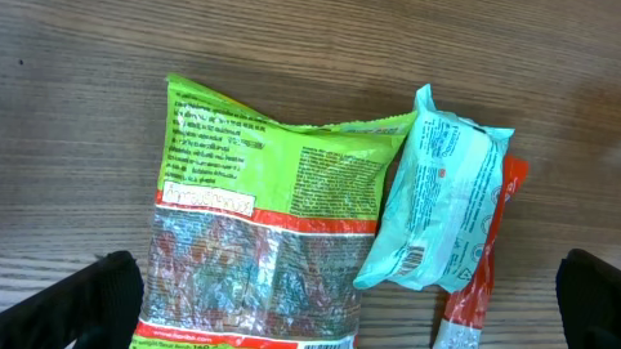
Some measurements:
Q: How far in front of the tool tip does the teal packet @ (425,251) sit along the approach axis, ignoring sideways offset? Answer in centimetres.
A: 11.9 centimetres.
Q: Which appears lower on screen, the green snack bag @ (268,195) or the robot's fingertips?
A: The robot's fingertips.
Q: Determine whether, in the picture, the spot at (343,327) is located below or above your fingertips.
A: Below.
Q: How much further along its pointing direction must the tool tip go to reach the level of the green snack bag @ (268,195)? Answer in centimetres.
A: 11.9 centimetres.
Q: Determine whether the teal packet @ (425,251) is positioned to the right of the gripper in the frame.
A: Yep.
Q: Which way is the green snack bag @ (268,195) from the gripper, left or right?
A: Left.
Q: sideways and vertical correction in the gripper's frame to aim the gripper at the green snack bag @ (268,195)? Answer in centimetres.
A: 4.5 centimetres left, 6.3 centimetres down.
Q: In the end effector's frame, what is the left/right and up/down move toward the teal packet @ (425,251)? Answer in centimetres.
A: 4.4 centimetres right, 10.4 centimetres down.
